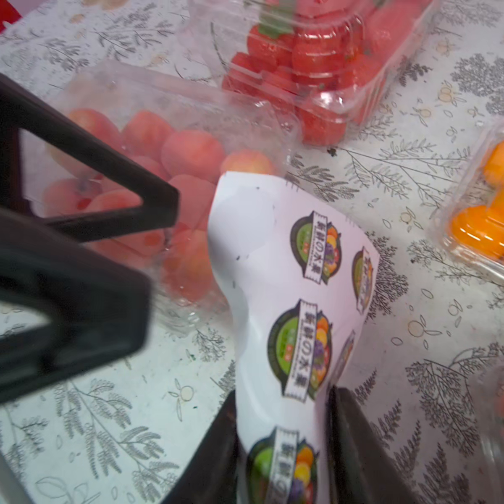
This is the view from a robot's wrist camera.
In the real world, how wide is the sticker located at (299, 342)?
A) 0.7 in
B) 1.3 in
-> A
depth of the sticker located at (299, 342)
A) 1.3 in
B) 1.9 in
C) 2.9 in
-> C
